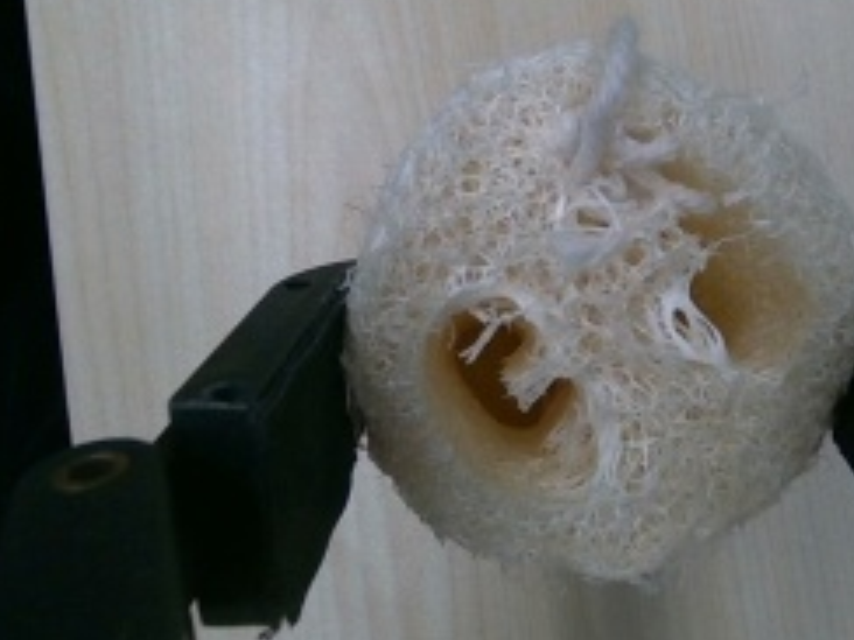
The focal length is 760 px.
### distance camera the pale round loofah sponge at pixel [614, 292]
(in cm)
7.2cm

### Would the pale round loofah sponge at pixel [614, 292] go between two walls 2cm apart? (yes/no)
no

